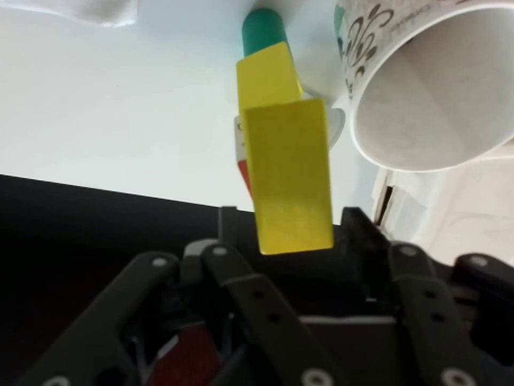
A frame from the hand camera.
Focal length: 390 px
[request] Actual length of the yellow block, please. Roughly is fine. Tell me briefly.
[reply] close to 0.06 m
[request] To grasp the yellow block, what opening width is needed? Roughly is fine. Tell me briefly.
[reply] 0.03 m or so.
